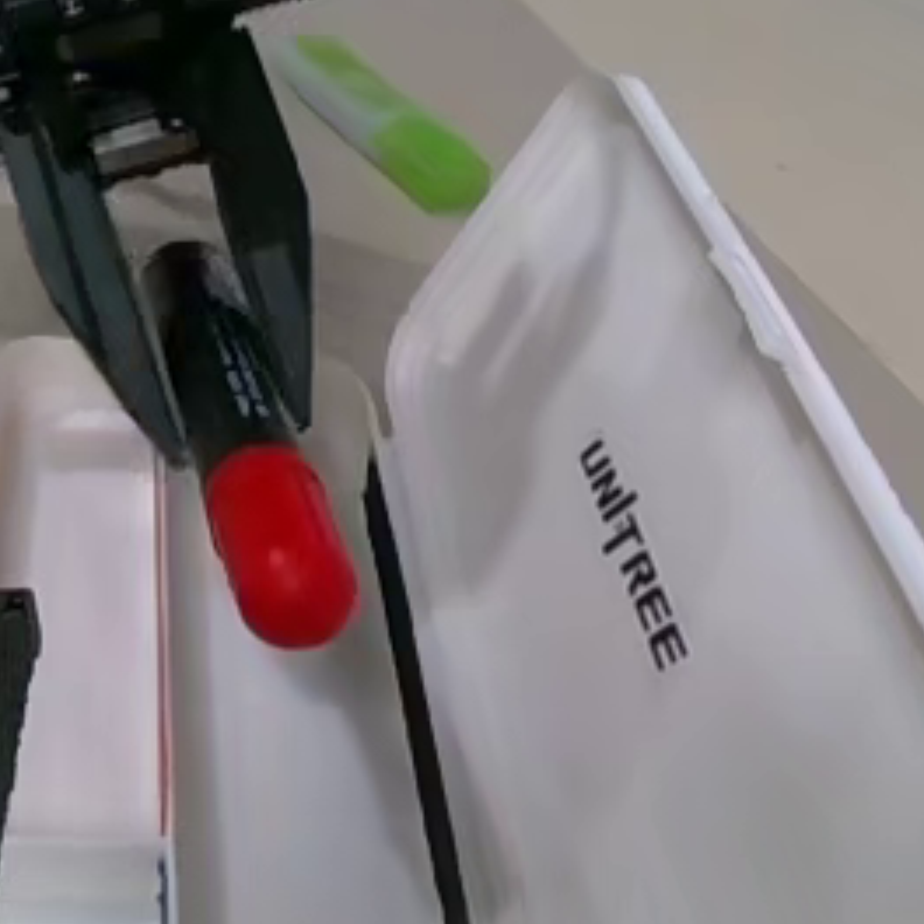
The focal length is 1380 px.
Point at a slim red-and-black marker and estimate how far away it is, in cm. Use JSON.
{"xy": [274, 530], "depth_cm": 21.1}
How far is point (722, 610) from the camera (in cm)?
19.3
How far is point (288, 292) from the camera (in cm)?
24.5
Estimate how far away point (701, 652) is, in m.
0.20
